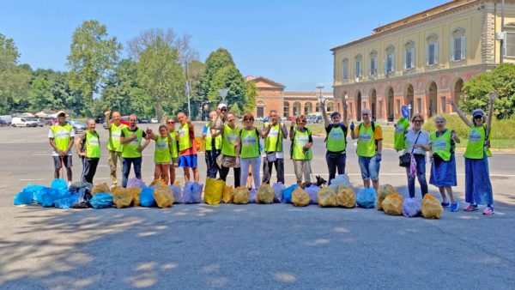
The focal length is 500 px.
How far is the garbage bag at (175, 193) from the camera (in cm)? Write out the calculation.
Opposite edges: (174, 184), (179, 203)
Physical size: about 37.2 cm
Size in the image = sqrt((179 - 174)^2 + (203 - 184)^2) = 20 px
Distance = focal length * physical size / size in the image = 500 * 37.2 / 20 = 930.0 cm
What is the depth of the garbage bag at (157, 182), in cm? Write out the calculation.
Opposite edges: (149, 185), (168, 184)
Physical size: about 38.2 cm
Size in the image = sqrt((168 - 149)^2 + (185 - 184)^2) = 19 px
Distance = focal length * physical size / size in the image = 500 * 38.2 / 19 = 1005.3 cm
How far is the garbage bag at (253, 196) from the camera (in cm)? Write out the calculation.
Opposite edges: (253, 188), (252, 202)
Physical size: about 27.9 cm
Size in the image = sqrt((253 - 252)^2 + (202 - 188)^2) = 14 px
Distance = focal length * physical size / size in the image = 500 * 27.9 / 14 = 996.4 cm
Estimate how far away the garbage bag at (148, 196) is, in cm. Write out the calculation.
Opposite edges: (147, 186), (147, 206)
Physical size: about 37.6 cm
Size in the image = 206 - 186 = 20 px
Distance = focal length * physical size / size in the image = 500 * 37.6 / 20 = 940.0 cm
